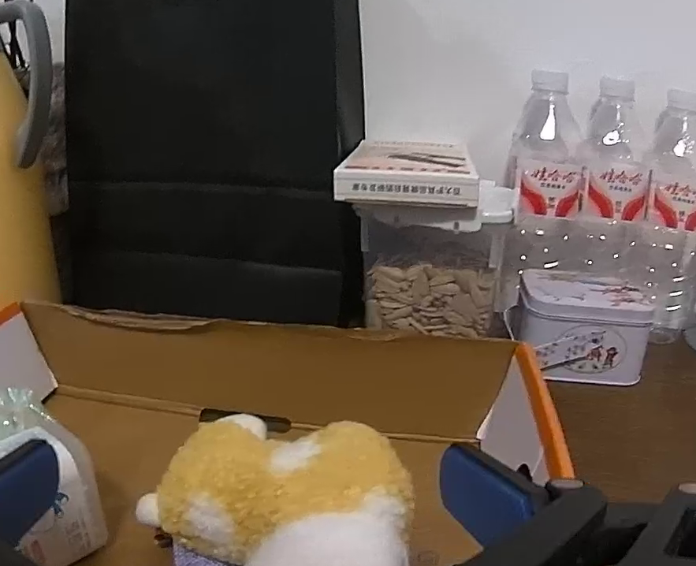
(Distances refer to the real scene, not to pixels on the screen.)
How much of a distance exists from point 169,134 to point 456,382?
305 mm

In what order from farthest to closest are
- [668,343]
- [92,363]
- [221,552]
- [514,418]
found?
1. [668,343]
2. [92,363]
3. [514,418]
4. [221,552]

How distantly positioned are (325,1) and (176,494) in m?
0.34

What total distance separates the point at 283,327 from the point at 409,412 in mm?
92

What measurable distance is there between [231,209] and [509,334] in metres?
0.25

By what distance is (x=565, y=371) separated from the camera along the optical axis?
0.43 meters

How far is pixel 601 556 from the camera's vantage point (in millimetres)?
83

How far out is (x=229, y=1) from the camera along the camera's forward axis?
41.3 centimetres

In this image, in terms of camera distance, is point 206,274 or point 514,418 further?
point 206,274

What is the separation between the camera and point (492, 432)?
32.7 cm

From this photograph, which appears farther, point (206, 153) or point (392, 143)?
point (392, 143)

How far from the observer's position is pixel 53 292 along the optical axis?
17.49 inches

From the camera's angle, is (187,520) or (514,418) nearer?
(187,520)

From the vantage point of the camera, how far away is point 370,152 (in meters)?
0.46

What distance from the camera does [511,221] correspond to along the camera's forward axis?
1.339 feet

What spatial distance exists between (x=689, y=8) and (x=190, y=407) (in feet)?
1.80

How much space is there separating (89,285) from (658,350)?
1.763 ft

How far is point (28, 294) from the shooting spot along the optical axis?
1.355ft

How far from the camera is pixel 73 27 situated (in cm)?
44.9

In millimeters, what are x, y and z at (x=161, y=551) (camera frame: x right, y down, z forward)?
(-88, 132, 256)

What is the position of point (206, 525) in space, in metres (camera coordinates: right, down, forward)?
(-0.052, 0.092, 0.205)

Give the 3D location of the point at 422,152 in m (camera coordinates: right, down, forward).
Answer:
(0.062, -0.105, 0.467)

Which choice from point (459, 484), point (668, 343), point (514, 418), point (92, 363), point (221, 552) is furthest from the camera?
point (668, 343)
